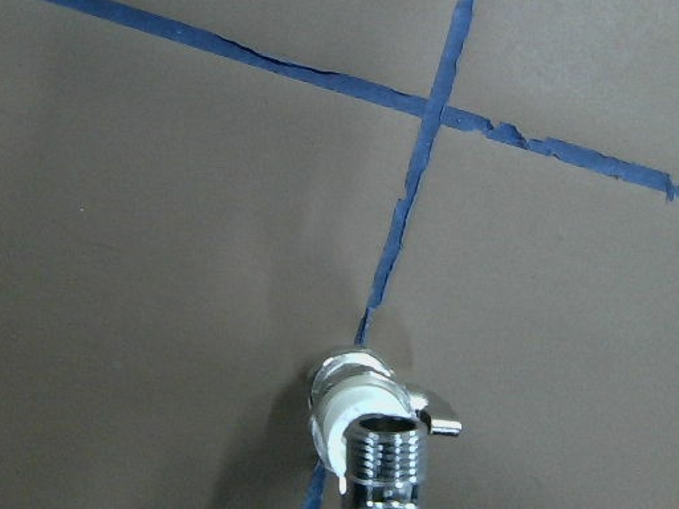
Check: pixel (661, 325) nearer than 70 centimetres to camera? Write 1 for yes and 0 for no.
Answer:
1
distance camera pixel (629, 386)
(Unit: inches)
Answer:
12.6 inches
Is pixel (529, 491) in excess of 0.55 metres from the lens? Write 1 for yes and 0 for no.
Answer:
0
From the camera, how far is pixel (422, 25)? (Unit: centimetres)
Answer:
30.9 centimetres
